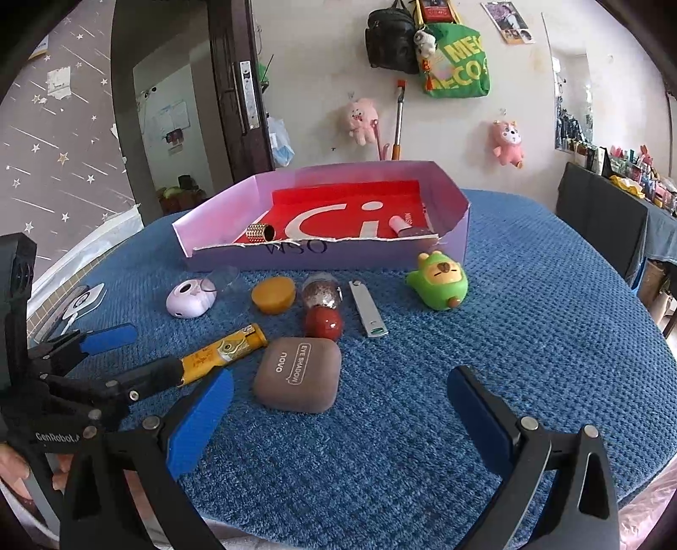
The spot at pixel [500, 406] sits 7.0 centimeters from the camera.
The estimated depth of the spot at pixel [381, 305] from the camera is 20.2 centimeters.
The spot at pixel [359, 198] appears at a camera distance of 40.4 centimeters.
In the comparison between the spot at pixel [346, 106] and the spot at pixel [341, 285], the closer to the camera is the spot at pixel [341, 285].
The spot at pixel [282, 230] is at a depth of 35.1 centimeters.
